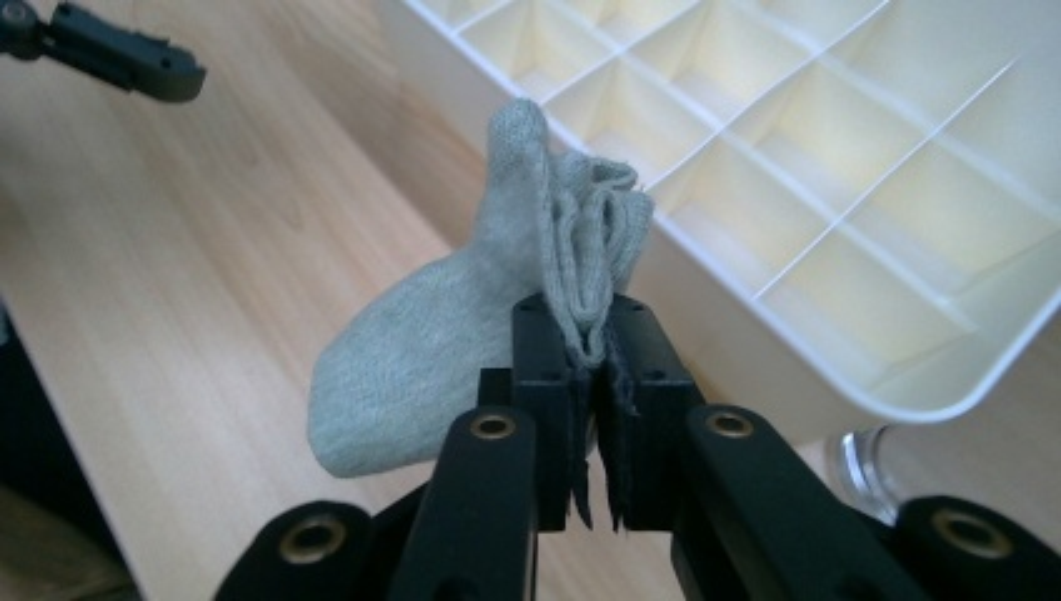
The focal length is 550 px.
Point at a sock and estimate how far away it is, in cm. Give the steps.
Pixel: (461, 339)
Endpoints: (378, 471), (604, 159)
Apparent size = sqrt((604 - 378)^2 + (471 - 159)^2) = 385 px
True size ≈ 7.4 cm
Depth = focal length * true size / apparent size = 550 * 7.4 / 385 = 10.6 cm
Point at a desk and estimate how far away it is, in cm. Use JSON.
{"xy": [188, 311], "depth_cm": 24.5}
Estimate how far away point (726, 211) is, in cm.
24.3
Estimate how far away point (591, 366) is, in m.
0.087
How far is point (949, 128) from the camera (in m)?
0.262
